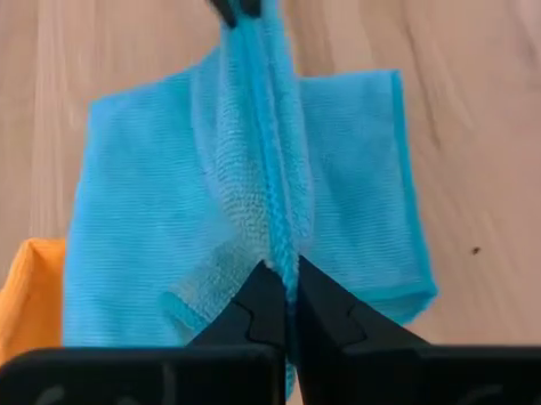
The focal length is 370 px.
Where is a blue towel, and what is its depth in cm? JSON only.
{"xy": [245, 160], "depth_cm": 10.9}
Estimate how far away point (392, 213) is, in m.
0.184
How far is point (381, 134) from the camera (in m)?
0.196
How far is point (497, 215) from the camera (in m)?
0.191
